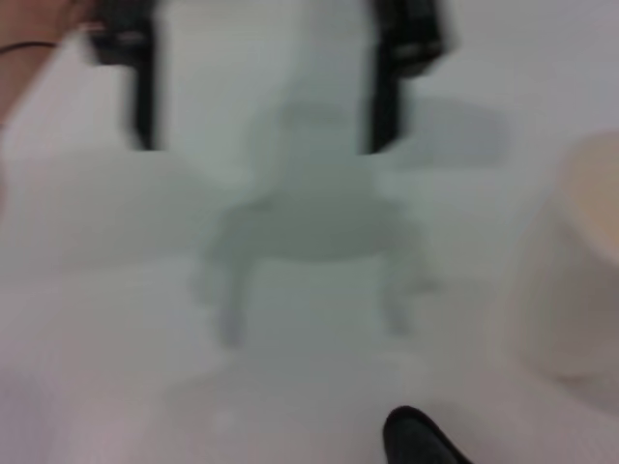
**Question:** Depth reading at the spot at pixel (174, 267)?
**Answer:** About 10.5 inches

**Question:** Depth reading at the spot at pixel (567, 352)?
**Answer:** About 9.3 inches

**Question:** Depth reading at the spot at pixel (103, 268)?
**Answer:** About 10.4 inches

